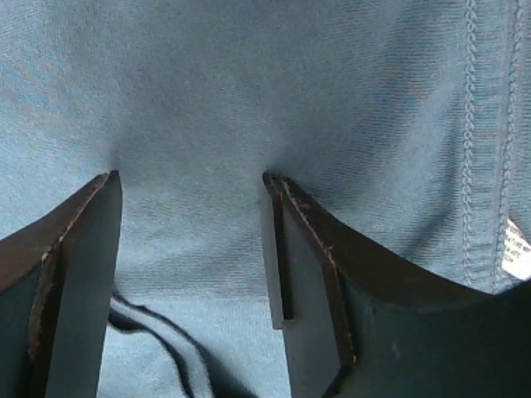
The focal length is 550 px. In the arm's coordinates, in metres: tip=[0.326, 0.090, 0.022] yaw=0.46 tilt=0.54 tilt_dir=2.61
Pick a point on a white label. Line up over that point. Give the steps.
White label: at (521, 260)
Where the gripper would land: (200, 178)
Offset right in the picture ≈ 0.085 m
Offset up in the picture ≈ -0.011 m
Picture right, in the arm's axes = (cos(yaw), sin(yaw)) = (cos(0.46), sin(0.46)) = (0.896, 0.444)
Picture up, in the arm's axes = (-sin(yaw), cos(yaw)) = (-0.444, 0.896)
Move = offset right × picture right + offset up × picture up = 0.085 × (0.896, 0.444) + (-0.011) × (-0.444, 0.896) = (0.081, 0.028) m
Goal = tip + move = (0.326, 0.090) + (0.081, 0.028) = (0.407, 0.118) m
Length of the move = √(0.081² + 0.028²) = 0.086 m
Lined up before moving (within 0.02 m)? 0.086 ≥ 0.02, so no
